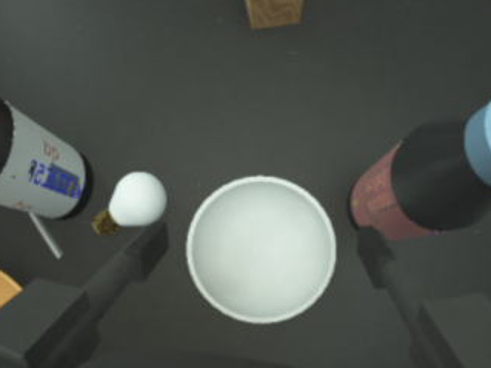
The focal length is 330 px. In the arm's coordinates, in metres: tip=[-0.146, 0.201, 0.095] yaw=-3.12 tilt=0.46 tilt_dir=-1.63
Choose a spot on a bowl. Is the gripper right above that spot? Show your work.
Bowl: pixel (260, 250)
Where the gripper would land: (263, 243)
Gap right in the picture ≈ -0.001 m
Gap up in the picture ≈ -0.004 m
Picture right, in the arm's axes = (cos(yaw), sin(yaw)) = (cos(-3.12), sin(-3.12)) = (-1.000, -0.022)
Picture up, in the arm's axes = (-sin(yaw), cos(yaw)) = (0.022, -1.000)
Move = gap right · picture right + gap up · picture up = -0.001 · (-1.000, -0.022) + (-0.004) · (0.022, -1.000) = (0.001, 0.004) m
New position = tip + move = (-0.146, 0.201) + (0.001, 0.004) = (-0.145, 0.205) m
Distance to move = √(0.001² + 0.004²) = 0.004 m
Lined up (within 0.02 m)? 0.004 < 0.02, so yes
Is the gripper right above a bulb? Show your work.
Bulb: pixel (133, 204)
Where the gripper would land: (263, 243)
Gap right in the picture ≈ -0.082 m
Gap up in the picture ≈ 0.019 m
Picture right, in the arm's axes = (cos(yaw), sin(yaw)) = (cos(-3.12), sin(-3.12)) = (-1.000, -0.022)
Picture up, in the arm's axes = (-sin(yaw), cos(yaw)) = (0.022, -1.000)
Move = gap right · picture right + gap up · picture up = -0.082 · (-1.000, -0.022) + 0.019 · (0.022, -1.000) = (0.082, -0.017) m
New position = tip + move = (-0.146, 0.201) + (0.082, -0.017) = (-0.064, 0.184) m
Distance to move = √(0.082² + (-0.017)²) = 0.084 m
Lined up (within 0.02 m)? 0.084 ≥ 0.02, so no
